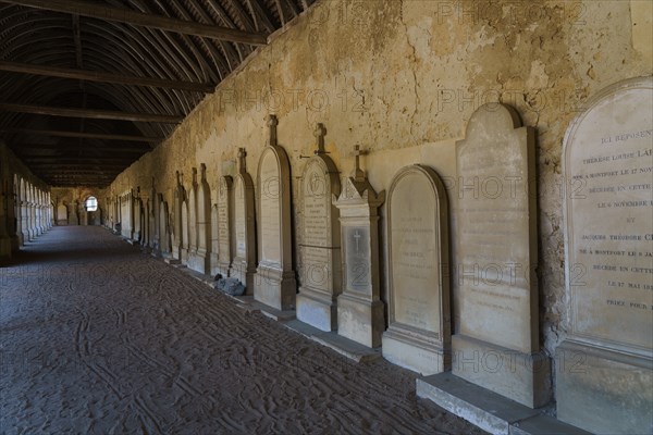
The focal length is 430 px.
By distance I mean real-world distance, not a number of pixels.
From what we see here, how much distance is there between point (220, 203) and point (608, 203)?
299 inches

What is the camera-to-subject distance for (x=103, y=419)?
298cm

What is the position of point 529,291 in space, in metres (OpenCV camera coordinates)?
(1.30, 0.48, 2.79)

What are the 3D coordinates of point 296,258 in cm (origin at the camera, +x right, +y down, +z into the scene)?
(-42, 58, 616)

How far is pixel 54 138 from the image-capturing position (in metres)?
26.8

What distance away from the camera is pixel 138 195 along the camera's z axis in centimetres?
2186

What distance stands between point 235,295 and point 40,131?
10918 mm

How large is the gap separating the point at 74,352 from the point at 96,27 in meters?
10.3

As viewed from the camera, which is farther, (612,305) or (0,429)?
(0,429)

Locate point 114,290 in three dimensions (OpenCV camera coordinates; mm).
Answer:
(-3950, 1371, 8109)

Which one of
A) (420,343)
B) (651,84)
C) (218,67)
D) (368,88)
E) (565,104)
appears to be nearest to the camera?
(651,84)

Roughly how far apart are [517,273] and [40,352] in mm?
4604

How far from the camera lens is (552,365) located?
9.08 ft

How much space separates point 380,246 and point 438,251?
0.96 metres

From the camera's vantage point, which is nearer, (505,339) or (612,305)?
(612,305)

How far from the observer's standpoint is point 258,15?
6.63 metres

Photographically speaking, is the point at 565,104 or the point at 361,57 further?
the point at 361,57

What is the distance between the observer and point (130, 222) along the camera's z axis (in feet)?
78.7

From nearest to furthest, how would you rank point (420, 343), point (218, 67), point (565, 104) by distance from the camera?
point (565, 104)
point (420, 343)
point (218, 67)

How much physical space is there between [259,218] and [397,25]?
4.09 m

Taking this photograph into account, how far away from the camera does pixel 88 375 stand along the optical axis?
12.5ft

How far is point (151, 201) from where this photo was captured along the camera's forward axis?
1823cm

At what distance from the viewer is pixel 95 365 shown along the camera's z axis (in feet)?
13.4
